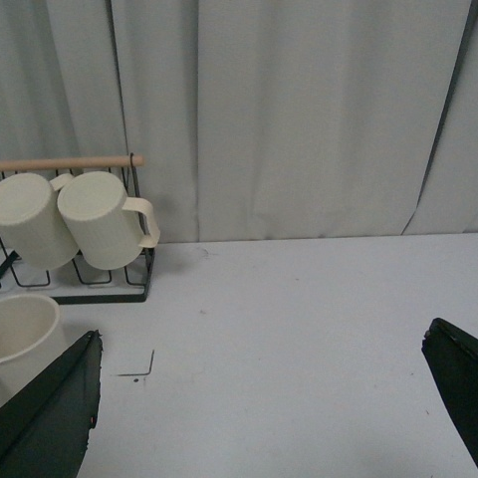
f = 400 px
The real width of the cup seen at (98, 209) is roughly 9 centimeters.
